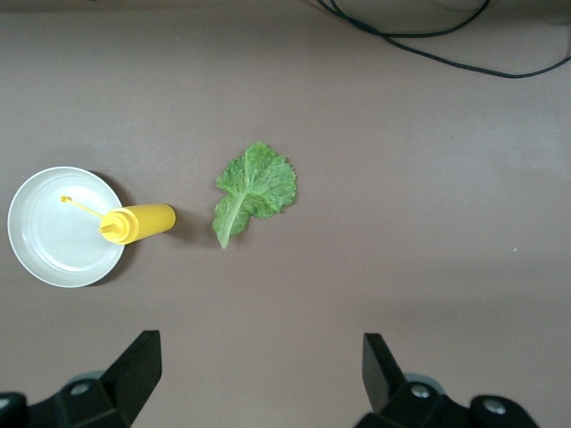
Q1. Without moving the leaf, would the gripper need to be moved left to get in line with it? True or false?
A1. True

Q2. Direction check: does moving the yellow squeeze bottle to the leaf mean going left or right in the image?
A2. right

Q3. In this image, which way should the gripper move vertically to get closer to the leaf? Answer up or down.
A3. up

